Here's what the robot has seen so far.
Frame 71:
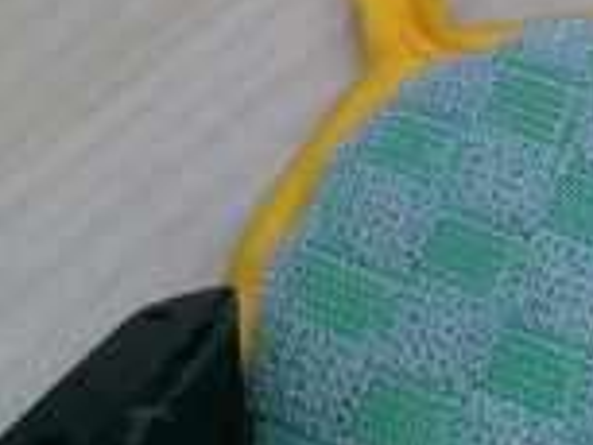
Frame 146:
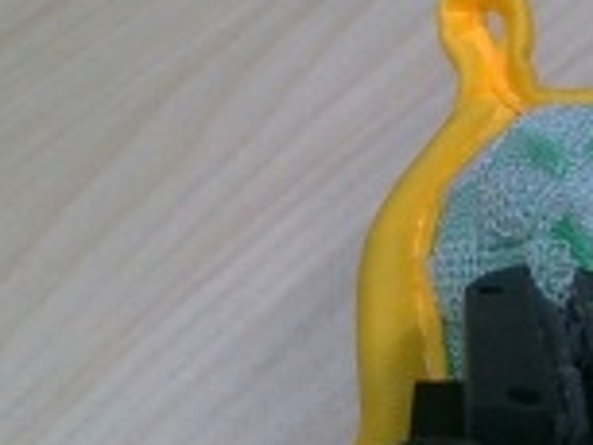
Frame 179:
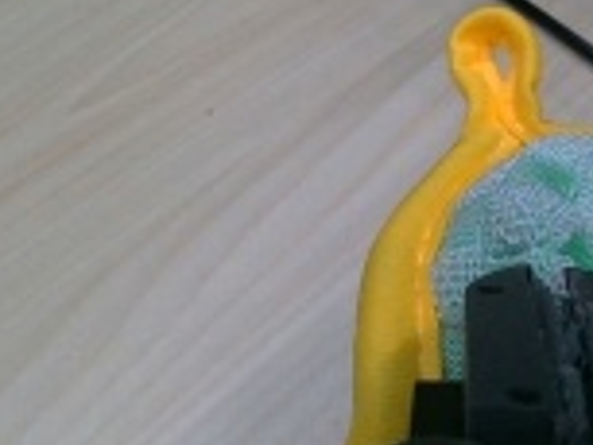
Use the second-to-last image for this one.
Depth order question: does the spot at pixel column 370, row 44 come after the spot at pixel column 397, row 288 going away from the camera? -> yes
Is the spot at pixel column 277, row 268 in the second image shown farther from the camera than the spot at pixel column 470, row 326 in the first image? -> yes
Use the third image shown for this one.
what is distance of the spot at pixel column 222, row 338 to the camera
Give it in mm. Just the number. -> 233
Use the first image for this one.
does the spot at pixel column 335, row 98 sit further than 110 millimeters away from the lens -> yes
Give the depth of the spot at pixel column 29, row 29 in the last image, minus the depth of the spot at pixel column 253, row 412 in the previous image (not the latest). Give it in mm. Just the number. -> 134
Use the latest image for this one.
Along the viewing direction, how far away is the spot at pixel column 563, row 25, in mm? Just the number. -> 278
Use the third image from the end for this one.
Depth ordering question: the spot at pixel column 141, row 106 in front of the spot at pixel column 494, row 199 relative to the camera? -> no
